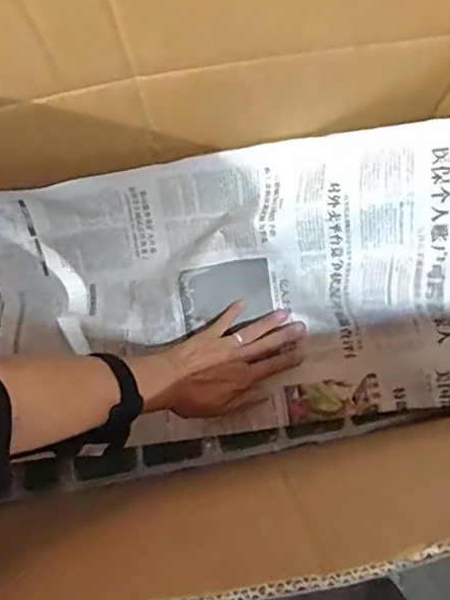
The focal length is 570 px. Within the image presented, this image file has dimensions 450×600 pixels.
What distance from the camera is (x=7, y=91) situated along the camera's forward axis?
17.84 inches

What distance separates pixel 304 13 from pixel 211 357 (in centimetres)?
33.8

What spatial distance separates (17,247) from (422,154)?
44.3 cm

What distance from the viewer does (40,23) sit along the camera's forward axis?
388mm

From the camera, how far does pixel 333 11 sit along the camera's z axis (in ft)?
1.38

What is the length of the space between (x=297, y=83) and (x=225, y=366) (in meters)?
0.29

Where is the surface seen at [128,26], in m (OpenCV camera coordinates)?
(-0.070, -0.198, 0.408)

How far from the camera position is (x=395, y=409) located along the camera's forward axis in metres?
0.63

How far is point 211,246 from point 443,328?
264mm

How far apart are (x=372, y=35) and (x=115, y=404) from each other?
0.37 metres

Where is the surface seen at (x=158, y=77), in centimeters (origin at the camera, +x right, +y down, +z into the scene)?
(-5.6, -18.7, 47.4)

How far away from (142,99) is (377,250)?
277 mm

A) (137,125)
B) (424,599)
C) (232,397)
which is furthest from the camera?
(424,599)

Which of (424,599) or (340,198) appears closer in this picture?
(340,198)

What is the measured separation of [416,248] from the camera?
574 mm

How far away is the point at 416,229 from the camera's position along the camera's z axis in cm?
56.9

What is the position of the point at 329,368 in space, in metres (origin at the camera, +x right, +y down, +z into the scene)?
(0.117, 0.077, 0.641)

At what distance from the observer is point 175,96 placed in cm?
50.2

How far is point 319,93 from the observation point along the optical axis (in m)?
0.53

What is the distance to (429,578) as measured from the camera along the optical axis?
0.94 m

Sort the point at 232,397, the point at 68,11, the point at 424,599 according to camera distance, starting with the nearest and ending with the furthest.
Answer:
the point at 68,11, the point at 232,397, the point at 424,599

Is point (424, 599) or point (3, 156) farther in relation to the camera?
point (424, 599)

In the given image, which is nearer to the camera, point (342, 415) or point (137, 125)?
point (137, 125)
